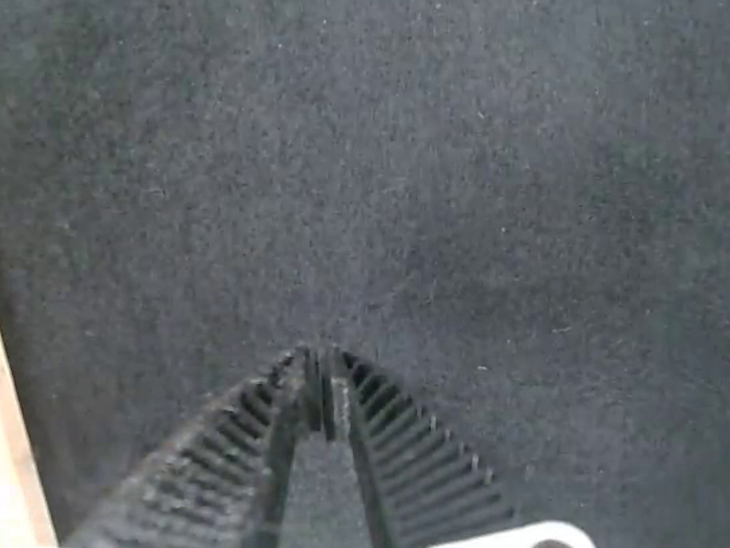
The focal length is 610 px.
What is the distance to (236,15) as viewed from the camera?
0.14 meters

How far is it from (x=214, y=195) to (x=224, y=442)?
0.228 feet

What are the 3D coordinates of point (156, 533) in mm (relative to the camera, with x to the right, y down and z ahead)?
(-27, 34, 79)

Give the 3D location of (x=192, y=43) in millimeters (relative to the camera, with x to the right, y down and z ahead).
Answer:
(-40, -54, 143)

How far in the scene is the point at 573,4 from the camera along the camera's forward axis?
0.14m

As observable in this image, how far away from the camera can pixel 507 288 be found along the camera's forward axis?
14.8 centimetres

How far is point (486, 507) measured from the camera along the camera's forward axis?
0.275 feet

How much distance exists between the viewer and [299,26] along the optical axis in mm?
142

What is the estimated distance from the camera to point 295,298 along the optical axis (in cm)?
14.9

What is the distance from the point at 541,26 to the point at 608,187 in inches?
1.60

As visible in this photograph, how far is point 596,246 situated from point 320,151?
7.0 cm

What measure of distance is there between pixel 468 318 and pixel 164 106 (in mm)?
89

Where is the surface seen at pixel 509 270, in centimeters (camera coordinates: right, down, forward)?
(3.5, -0.1, 14.8)

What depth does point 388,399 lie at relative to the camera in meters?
0.11

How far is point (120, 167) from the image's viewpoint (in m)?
0.15

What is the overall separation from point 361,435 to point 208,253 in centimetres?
6.9

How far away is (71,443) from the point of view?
15.4cm
